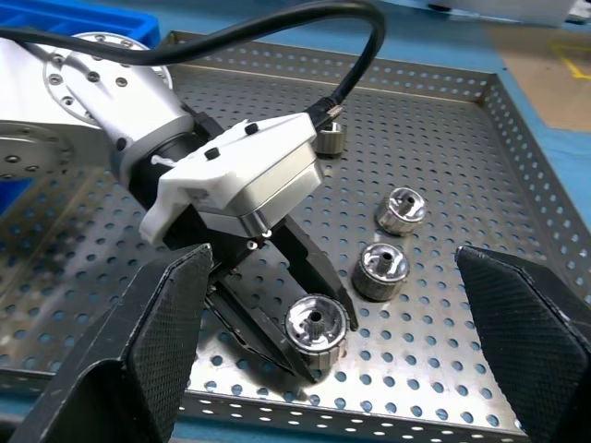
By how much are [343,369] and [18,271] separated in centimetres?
22.0

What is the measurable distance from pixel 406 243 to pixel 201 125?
0.609ft

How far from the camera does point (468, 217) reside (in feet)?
1.028

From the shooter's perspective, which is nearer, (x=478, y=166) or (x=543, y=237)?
(x=543, y=237)

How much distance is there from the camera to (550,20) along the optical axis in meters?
0.657

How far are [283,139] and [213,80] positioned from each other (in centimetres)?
34.1

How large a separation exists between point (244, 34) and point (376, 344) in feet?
0.629

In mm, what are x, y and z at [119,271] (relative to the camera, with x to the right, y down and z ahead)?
(-116, 33, 249)

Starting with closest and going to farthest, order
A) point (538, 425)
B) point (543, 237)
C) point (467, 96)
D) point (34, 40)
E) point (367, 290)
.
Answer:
point (538, 425), point (34, 40), point (367, 290), point (543, 237), point (467, 96)

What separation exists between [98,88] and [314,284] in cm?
15.1

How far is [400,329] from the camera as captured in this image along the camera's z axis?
23.9 cm

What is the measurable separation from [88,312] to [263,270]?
0.115 meters

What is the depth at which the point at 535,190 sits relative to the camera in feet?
1.097

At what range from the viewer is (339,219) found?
30.0 centimetres

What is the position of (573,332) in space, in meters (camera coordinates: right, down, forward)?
(0.048, 0.018, 0.061)

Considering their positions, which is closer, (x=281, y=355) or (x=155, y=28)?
(x=281, y=355)

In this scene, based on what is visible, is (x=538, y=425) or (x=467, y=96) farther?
(x=467, y=96)

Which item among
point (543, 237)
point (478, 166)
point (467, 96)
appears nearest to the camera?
point (543, 237)

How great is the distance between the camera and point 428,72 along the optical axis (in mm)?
434

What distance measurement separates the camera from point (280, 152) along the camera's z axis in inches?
5.10

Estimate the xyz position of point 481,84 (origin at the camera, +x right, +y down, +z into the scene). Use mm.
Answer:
(236, -170, 438)

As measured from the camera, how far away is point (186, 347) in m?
0.081

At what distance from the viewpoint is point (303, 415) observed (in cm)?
18.8
